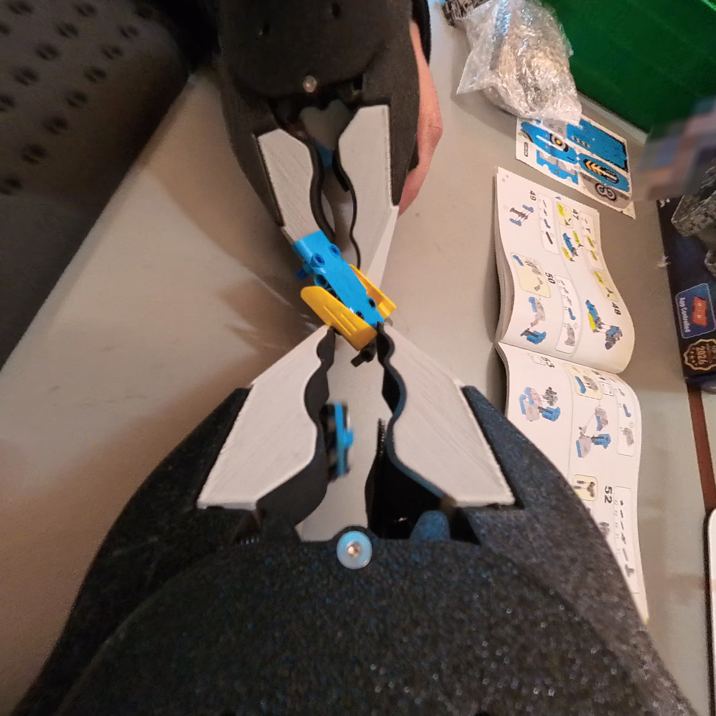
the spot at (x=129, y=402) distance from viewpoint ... 15.5 centimetres
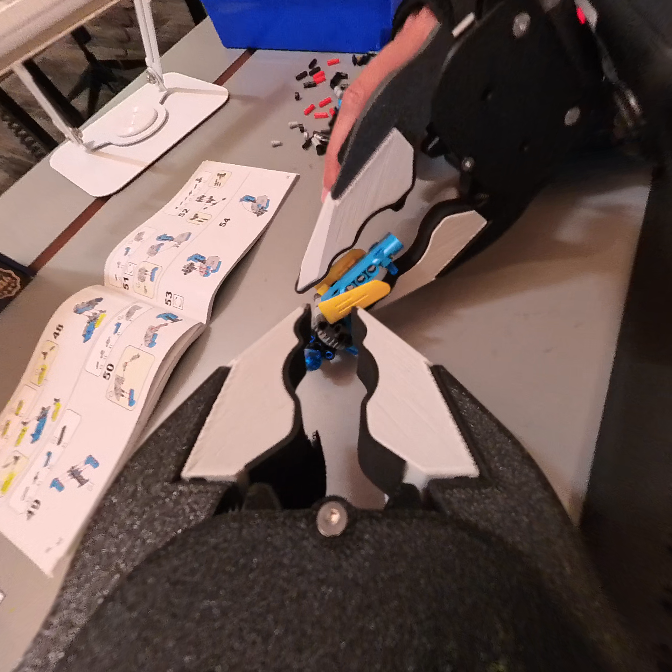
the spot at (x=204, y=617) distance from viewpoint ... 4.1 centimetres
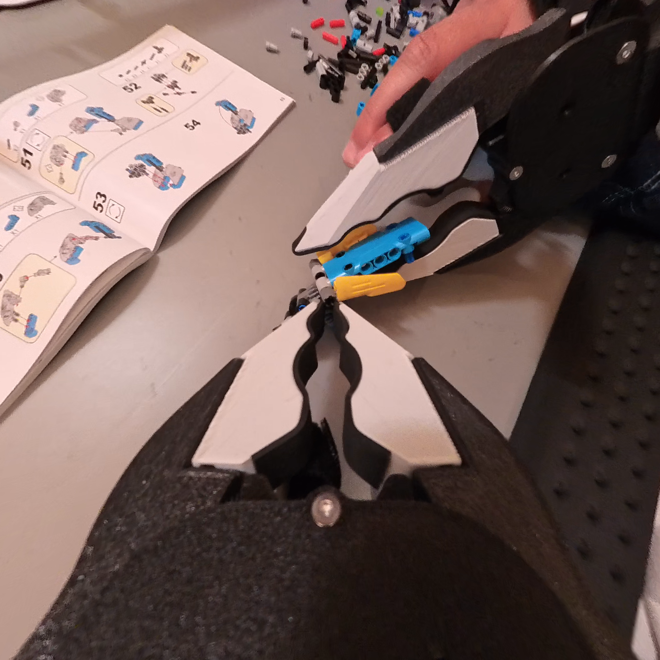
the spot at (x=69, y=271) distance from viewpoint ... 15.3 centimetres
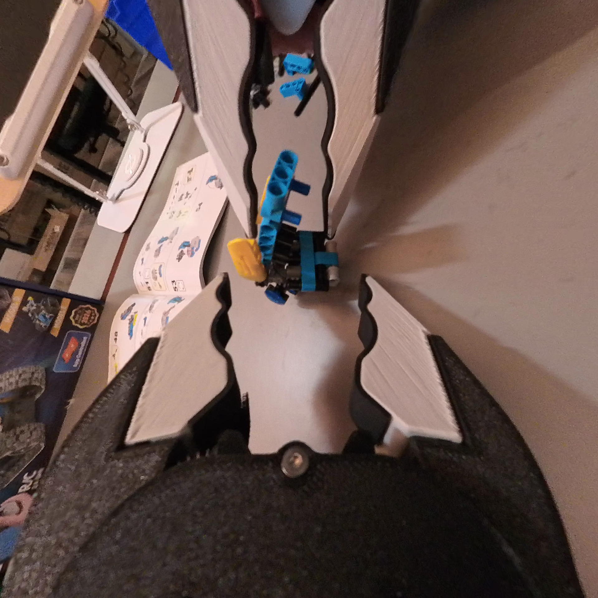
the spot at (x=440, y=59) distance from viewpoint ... 16.9 centimetres
